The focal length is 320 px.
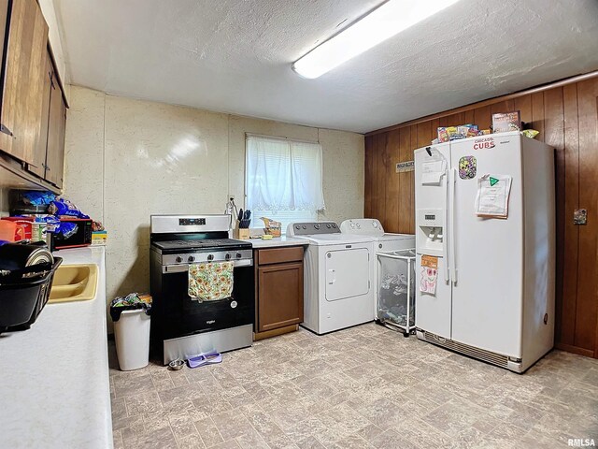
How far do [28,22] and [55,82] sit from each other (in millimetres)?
990

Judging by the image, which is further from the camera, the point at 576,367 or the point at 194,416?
the point at 576,367

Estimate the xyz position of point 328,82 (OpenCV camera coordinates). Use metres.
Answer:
(0.26, -1.24, 2.82)

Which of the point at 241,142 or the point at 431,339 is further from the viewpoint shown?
the point at 241,142

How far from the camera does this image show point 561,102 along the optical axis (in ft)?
9.43

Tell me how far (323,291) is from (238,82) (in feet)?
7.00

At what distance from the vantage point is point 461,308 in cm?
281

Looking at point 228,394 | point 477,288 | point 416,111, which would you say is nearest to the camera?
point 228,394

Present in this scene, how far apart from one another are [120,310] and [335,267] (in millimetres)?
1994

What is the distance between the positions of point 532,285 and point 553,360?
0.73m

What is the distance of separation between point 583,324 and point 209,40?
3.77 metres

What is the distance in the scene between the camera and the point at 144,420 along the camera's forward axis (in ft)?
6.30

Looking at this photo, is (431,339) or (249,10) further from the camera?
(431,339)

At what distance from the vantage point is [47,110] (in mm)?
1772

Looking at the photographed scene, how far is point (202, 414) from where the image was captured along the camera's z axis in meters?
1.99

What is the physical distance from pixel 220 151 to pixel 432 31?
95.8 inches

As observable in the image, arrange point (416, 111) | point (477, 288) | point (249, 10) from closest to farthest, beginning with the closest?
point (249, 10) < point (477, 288) < point (416, 111)

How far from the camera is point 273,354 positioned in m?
2.88

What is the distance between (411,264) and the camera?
11.0ft

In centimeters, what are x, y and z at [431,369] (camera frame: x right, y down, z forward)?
(105, 115, 257)

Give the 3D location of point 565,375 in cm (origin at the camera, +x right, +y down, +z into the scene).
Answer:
(204, 115, 247)

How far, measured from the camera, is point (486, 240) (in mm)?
2658

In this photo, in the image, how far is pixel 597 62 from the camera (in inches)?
97.7
